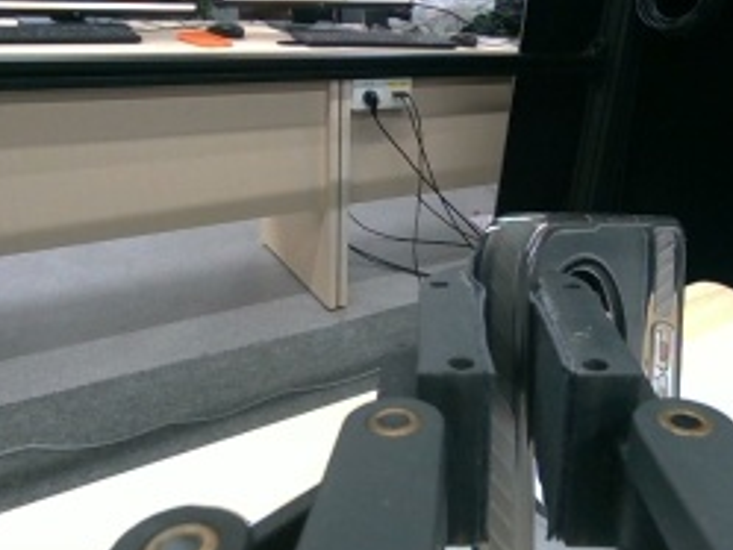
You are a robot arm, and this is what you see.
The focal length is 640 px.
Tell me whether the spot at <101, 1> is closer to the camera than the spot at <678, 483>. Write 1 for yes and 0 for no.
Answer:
0
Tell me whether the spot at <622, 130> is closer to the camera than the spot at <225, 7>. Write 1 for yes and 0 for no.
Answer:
1
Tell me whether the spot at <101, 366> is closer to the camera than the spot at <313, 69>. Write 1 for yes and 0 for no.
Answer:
0
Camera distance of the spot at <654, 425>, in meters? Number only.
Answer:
0.07
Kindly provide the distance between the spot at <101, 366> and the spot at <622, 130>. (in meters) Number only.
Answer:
1.39
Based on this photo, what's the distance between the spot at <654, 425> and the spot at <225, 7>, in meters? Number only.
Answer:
1.87
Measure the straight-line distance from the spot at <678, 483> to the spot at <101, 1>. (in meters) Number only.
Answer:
1.86
